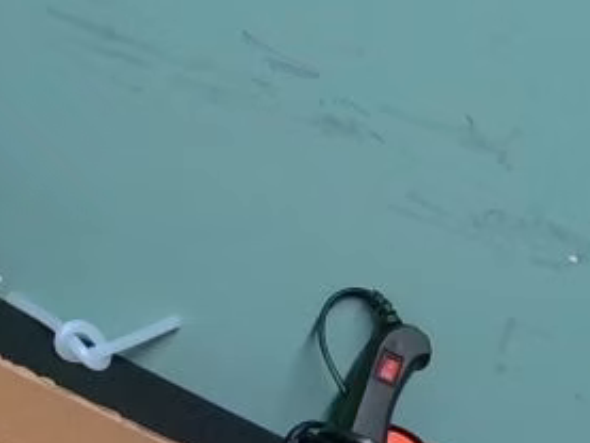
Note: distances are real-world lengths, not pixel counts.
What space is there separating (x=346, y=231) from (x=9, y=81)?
0.605 ft

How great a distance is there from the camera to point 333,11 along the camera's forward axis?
0.38 meters

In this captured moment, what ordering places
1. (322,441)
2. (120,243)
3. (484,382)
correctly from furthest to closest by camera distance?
(120,243) > (484,382) > (322,441)

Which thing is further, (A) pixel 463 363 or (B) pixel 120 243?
(B) pixel 120 243

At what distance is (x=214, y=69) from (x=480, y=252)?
0.482 ft

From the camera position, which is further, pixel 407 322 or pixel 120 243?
pixel 120 243

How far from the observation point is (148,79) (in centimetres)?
40.5

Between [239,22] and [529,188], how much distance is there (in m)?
0.15

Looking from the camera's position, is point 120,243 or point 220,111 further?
point 120,243

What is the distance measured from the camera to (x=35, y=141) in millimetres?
428

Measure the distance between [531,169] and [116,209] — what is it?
200mm

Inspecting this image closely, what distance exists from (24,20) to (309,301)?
194 millimetres

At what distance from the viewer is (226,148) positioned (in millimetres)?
402

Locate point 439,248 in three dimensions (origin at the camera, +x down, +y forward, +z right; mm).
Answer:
(13, 387, 66)

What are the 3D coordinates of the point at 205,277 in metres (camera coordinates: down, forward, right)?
(0.029, 0.421, -0.045)

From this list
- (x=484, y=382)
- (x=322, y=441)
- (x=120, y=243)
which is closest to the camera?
(x=322, y=441)

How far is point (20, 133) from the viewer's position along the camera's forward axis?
1.410 feet

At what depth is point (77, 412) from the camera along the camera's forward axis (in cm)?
33.2

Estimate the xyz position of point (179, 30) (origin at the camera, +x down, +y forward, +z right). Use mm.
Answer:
(-86, 395, -53)

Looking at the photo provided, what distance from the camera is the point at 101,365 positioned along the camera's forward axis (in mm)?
425

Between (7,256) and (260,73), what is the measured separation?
0.17 m

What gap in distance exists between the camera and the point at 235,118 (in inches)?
15.64

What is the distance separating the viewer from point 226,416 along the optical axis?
0.43m
